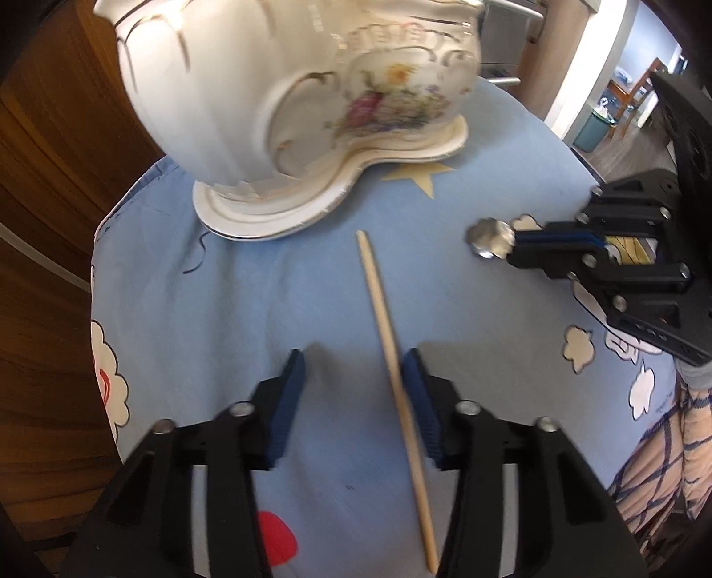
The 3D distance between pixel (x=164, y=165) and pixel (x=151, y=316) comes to 12.4 centimetres.
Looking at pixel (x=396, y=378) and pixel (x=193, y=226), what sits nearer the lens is pixel (x=396, y=378).
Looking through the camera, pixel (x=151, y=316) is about 12.6 centimetres away.
